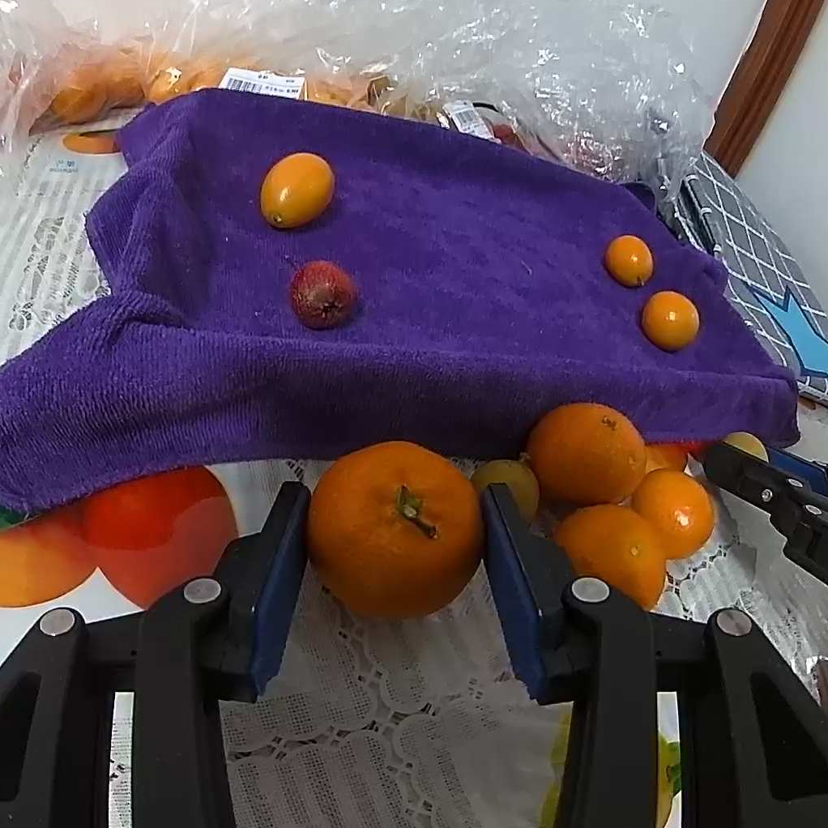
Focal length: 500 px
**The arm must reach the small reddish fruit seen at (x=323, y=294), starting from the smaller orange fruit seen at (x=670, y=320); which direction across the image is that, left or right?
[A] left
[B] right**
A

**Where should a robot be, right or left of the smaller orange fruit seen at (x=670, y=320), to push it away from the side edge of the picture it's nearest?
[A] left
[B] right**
B

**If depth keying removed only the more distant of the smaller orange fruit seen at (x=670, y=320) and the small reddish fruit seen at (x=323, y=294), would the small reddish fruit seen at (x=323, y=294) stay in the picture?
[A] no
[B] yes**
B

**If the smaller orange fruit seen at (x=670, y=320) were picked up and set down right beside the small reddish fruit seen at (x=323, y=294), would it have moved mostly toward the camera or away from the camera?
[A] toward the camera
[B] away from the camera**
A

